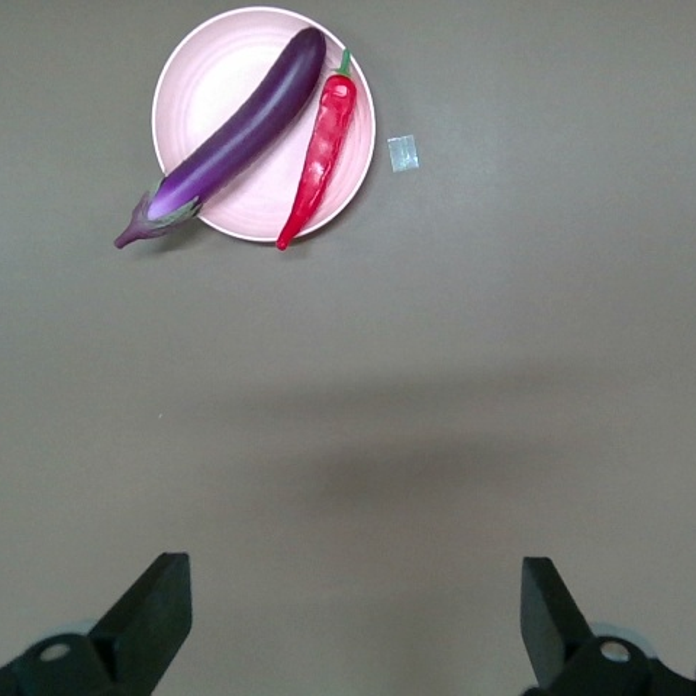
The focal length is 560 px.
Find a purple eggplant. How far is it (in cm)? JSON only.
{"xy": [282, 94], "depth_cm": 47.1}
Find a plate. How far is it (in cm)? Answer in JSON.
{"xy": [218, 65], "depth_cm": 50.3}
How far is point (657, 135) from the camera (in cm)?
50.9
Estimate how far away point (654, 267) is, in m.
0.53
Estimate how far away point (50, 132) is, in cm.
52.1
